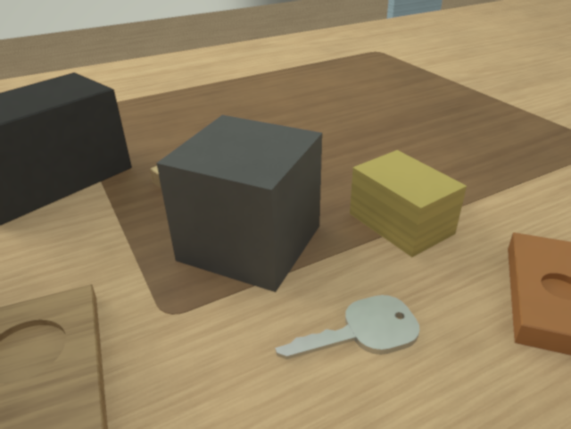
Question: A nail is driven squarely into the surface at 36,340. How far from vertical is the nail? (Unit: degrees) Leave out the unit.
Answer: 0

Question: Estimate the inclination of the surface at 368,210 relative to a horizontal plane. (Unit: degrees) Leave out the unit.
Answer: 90

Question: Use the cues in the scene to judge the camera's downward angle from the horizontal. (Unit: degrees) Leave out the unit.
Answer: 35

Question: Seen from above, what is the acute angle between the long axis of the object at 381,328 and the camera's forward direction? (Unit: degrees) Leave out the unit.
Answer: 73

